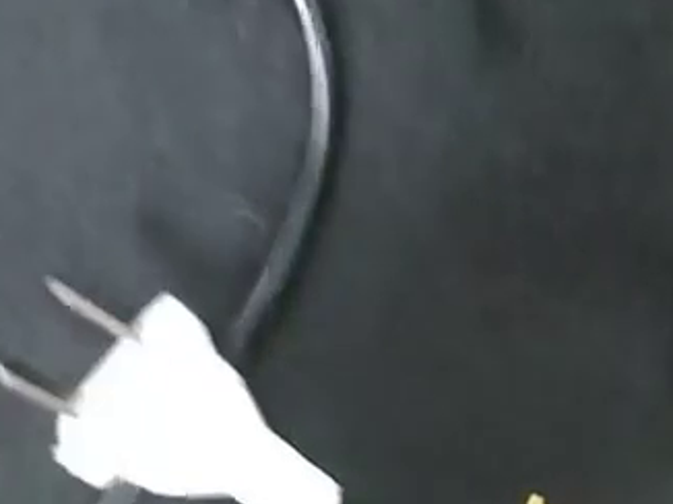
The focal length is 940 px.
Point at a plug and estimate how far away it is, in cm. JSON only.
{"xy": [166, 420], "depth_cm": 13.9}
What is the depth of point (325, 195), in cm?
13.6
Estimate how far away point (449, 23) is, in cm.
13.3
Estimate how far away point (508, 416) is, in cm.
15.0
